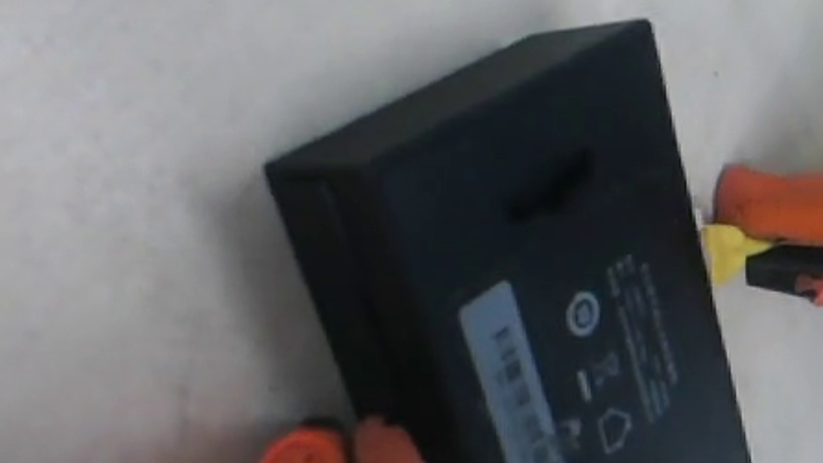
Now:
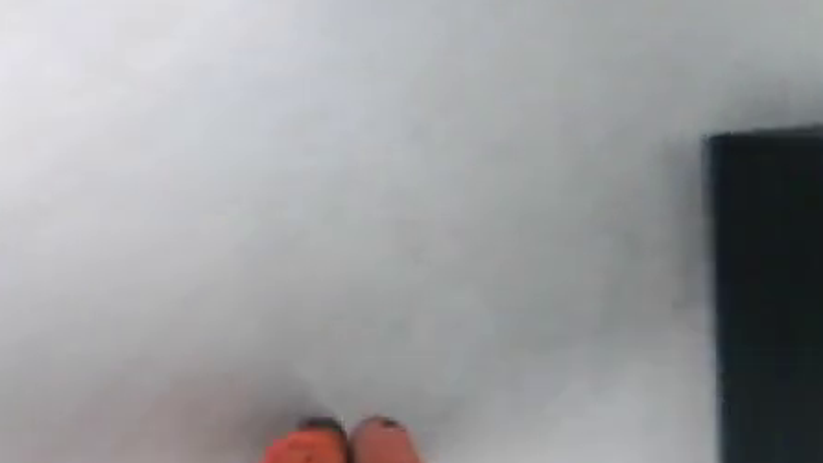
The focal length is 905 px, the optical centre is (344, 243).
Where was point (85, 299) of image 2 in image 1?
out of view
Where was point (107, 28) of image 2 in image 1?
out of view
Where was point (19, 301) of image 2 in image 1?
out of view
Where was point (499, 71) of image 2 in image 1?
[2, 120]
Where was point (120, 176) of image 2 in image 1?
out of view
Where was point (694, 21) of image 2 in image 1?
[284, 14]
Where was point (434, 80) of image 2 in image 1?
out of view
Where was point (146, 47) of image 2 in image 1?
out of view
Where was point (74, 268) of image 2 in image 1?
out of view
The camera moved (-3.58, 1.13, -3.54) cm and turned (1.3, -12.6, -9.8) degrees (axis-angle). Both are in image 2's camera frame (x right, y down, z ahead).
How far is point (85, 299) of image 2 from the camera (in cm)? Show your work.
Same point in image 1: out of view, so can't triangulate
Depth ~ 11.9 cm
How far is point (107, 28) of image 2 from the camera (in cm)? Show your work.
Same point in image 1: out of view, so can't triangulate
Depth ~ 11.5 cm
